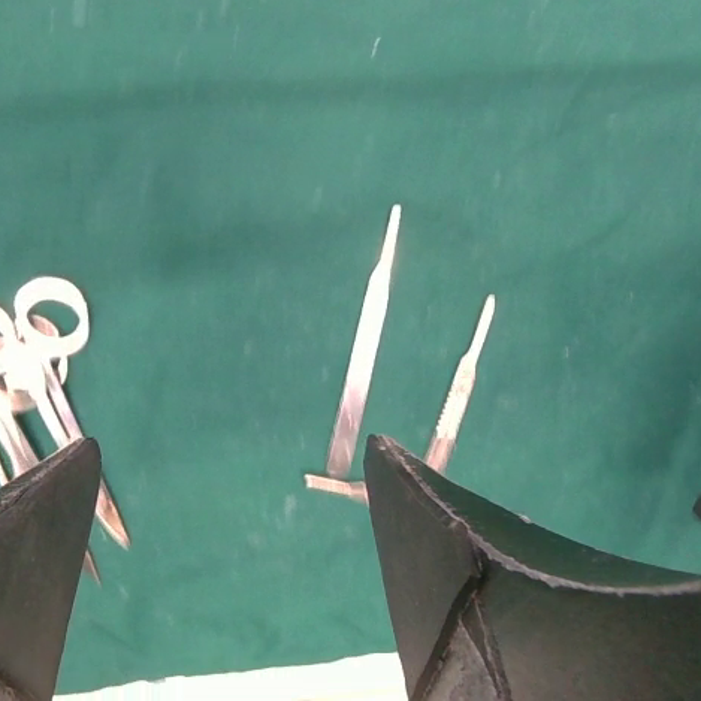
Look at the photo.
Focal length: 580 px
[request] How far should the end effector advance along its axis to be level with the scissors located at [27, 350] in mm? Answer in a sentence.
[reply] That'd be 73 mm.
[request] Can you see if the scissors located at [27, 350] is left of the fingertips? Write 1 for yes and 0 for no.
[reply] 1
